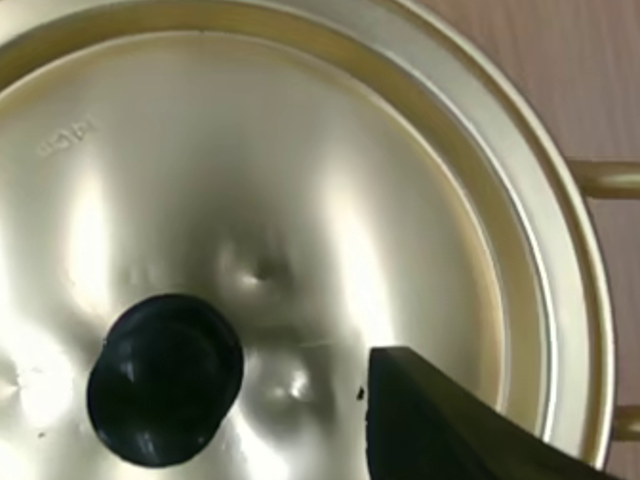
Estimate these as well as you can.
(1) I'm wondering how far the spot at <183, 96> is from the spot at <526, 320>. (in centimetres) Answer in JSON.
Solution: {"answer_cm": 8.5}
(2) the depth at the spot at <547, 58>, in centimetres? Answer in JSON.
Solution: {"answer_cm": 22.3}
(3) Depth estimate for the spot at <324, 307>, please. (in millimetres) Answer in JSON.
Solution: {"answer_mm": 158}
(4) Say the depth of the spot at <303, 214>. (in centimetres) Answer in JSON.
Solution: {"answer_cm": 15.7}
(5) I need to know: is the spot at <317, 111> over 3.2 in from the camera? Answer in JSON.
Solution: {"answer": true}
